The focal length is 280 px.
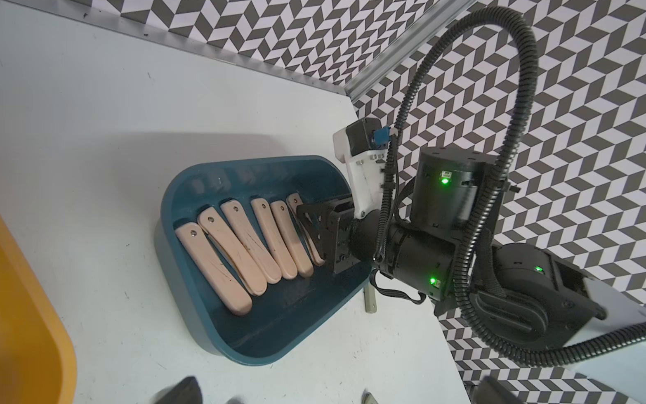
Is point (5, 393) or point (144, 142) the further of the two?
point (144, 142)

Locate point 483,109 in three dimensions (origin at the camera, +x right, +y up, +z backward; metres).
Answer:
(0.312, 0.165, -0.557)

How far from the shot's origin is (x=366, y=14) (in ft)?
1.60

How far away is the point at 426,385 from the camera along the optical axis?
48.7cm

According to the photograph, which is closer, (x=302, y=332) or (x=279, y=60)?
(x=302, y=332)

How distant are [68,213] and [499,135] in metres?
0.65

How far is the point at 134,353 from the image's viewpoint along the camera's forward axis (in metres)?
0.21

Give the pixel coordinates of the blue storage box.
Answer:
(185, 305)

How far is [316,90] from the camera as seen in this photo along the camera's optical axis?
0.55 metres

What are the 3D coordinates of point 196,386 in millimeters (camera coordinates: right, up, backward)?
(-42, -58, -87)

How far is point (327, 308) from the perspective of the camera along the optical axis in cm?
29.3

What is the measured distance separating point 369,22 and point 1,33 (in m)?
0.47

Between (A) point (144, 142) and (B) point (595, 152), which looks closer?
(A) point (144, 142)

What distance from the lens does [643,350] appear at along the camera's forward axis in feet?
0.60

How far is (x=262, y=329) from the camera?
28.2 cm

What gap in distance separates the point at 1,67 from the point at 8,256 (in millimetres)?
181

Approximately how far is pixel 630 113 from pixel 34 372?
738 mm

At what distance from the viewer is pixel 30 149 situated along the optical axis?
0.691 ft
